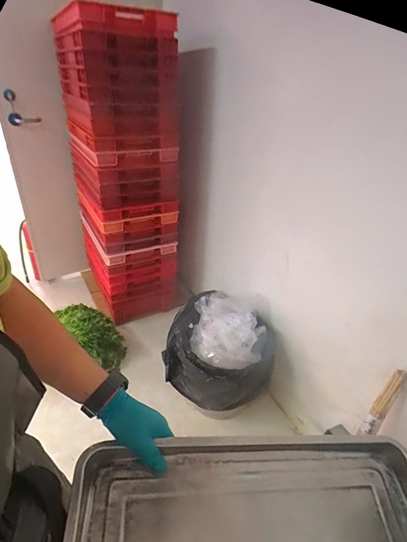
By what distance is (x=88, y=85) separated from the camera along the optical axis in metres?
1.25

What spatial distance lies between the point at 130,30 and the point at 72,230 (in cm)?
115.4

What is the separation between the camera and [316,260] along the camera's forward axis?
1.25 m

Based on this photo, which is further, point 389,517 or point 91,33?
point 91,33

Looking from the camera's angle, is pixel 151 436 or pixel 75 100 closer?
pixel 151 436

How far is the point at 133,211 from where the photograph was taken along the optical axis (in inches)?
61.45

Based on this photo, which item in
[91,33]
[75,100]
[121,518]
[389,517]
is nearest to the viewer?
[121,518]

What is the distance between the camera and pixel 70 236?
2043mm

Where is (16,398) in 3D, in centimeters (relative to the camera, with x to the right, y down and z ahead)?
(-17.5, 12.0, 31.2)

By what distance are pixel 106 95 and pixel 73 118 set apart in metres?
0.29

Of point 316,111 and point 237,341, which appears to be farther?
point 237,341

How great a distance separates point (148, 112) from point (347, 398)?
4.411ft

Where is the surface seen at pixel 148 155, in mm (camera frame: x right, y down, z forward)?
(-244, -513, 1498)

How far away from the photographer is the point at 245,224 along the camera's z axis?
1.50 m

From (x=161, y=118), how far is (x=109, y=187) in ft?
1.19

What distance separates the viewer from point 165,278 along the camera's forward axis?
1872 mm

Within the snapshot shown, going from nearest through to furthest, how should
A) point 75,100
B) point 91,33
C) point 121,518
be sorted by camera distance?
point 121,518, point 91,33, point 75,100

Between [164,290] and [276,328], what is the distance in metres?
0.70

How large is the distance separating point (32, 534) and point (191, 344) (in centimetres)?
104.8

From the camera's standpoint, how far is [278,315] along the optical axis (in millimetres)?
1502

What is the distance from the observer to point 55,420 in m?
1.26

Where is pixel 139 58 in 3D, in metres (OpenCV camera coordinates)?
(-0.244, -0.808, 1.288)

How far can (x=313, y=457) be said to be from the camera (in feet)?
1.80
